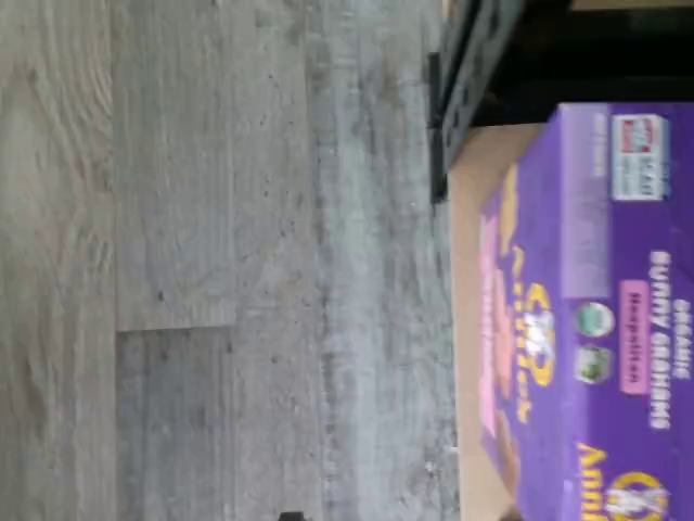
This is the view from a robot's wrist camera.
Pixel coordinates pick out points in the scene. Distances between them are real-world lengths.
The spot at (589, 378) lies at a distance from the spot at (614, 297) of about 2.4 cm.
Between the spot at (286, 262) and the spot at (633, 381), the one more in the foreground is the spot at (633, 381).
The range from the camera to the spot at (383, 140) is 47.2 cm.
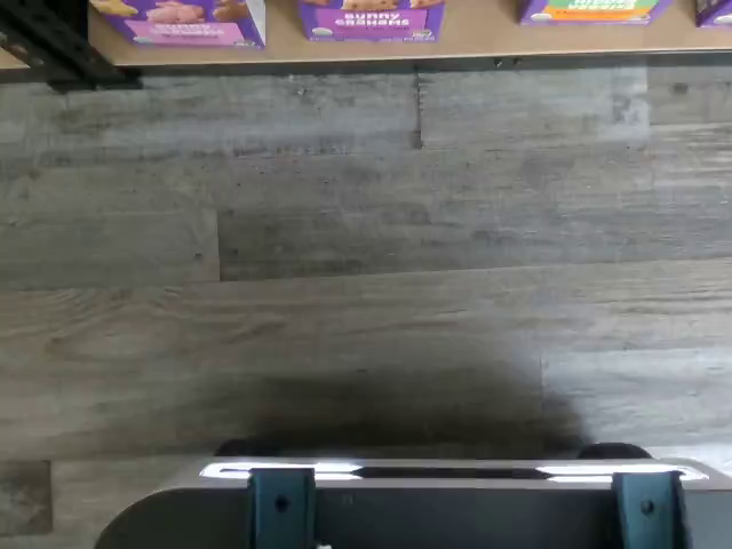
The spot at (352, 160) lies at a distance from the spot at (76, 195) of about 32.3 cm.
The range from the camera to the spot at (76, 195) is 80.3 cm.
